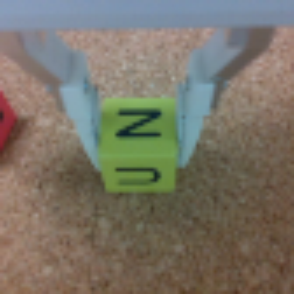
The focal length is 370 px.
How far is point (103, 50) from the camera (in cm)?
24.6
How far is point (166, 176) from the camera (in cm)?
17.9
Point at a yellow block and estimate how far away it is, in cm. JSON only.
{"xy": [138, 148], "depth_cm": 16.7}
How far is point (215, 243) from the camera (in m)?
0.170
